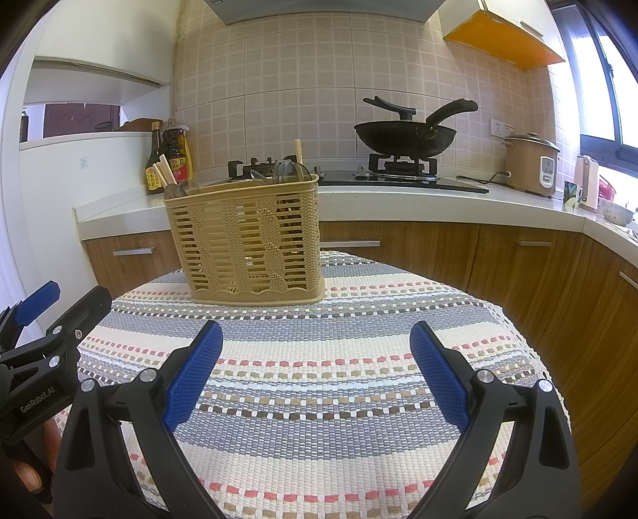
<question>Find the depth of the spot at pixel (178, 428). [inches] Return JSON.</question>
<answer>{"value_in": 5.5}</answer>
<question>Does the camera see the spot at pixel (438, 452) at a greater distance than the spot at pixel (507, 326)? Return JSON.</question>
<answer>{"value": false}</answer>
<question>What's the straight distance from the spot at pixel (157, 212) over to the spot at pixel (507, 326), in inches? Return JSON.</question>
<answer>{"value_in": 24.0}</answer>
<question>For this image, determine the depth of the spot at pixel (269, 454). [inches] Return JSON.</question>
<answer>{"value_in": 5.2}</answer>
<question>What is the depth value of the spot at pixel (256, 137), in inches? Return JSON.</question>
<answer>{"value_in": 35.0}</answer>
